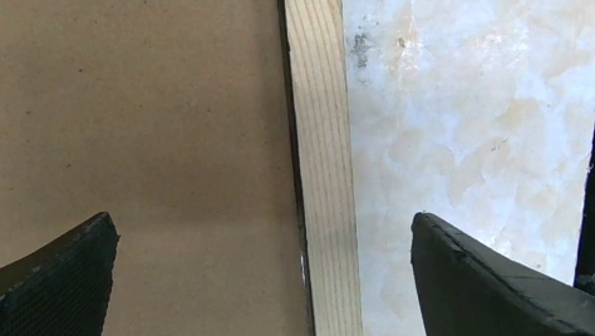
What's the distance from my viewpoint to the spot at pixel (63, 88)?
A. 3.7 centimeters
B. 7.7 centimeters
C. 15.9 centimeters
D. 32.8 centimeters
C.
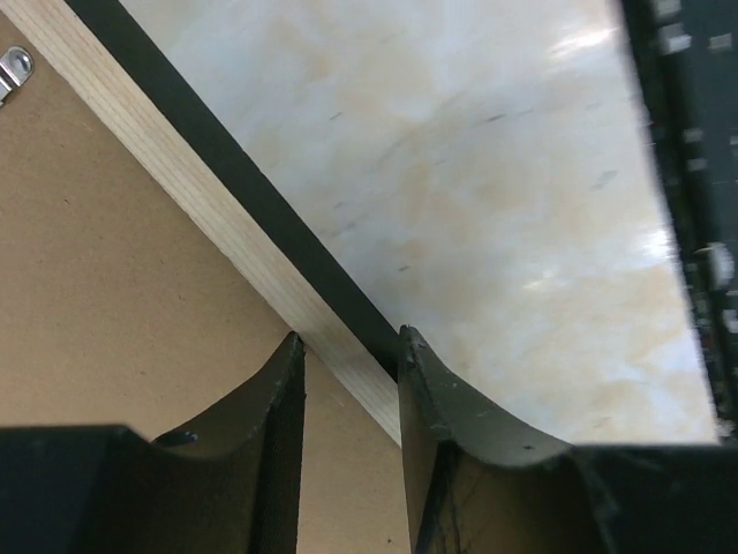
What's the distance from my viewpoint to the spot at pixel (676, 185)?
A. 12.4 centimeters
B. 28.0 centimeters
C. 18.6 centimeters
A.
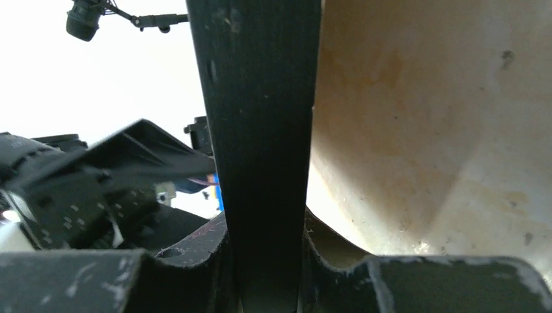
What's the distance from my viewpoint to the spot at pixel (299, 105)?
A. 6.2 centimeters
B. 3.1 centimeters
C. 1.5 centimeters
A.
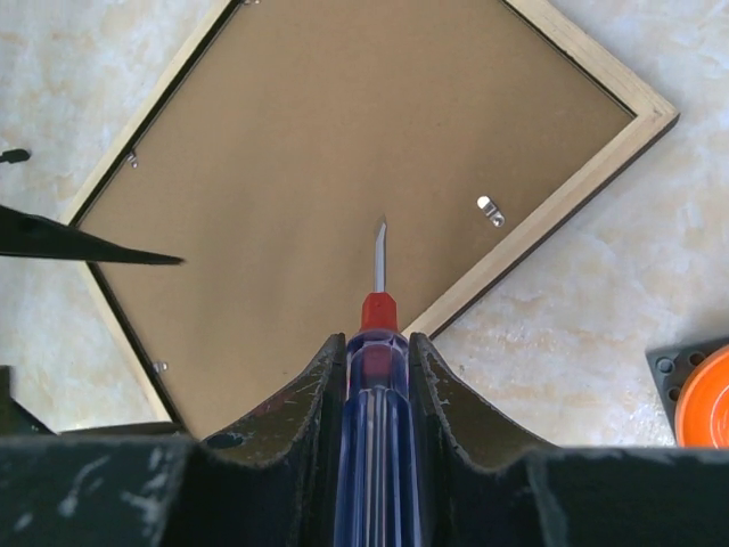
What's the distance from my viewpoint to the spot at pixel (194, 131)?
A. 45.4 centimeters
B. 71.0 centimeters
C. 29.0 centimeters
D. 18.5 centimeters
A.
